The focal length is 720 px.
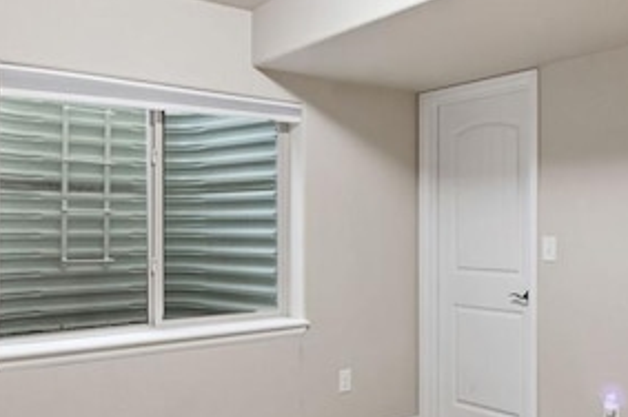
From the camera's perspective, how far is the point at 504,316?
3914 mm

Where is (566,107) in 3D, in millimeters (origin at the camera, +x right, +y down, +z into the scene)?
(1227, -487, 3464)

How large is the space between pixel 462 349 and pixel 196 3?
7.81 ft

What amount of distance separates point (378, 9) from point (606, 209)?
143 centimetres

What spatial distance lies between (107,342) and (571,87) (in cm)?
245

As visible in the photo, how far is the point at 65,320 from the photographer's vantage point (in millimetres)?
3478

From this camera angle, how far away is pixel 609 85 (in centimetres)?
328

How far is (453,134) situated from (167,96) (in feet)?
5.57

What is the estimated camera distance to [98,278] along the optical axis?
3.54 m

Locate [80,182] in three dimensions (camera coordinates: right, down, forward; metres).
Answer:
(-1.11, -0.12, 3.49)

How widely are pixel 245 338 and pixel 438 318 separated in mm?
1274

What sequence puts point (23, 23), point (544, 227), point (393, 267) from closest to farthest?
point (23, 23) < point (544, 227) < point (393, 267)

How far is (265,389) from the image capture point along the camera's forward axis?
12.0 ft

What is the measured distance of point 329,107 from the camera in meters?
3.92

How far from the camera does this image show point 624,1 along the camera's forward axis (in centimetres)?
253

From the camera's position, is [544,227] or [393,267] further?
[393,267]

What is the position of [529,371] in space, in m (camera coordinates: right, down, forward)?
(1.11, 0.84, 3.65)

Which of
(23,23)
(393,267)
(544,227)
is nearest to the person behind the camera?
(23,23)

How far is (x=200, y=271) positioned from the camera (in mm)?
4162

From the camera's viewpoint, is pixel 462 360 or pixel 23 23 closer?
pixel 23 23

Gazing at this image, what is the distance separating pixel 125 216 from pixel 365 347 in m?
1.49

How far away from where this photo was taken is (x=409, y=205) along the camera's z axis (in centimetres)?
426

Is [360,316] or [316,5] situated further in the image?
[360,316]
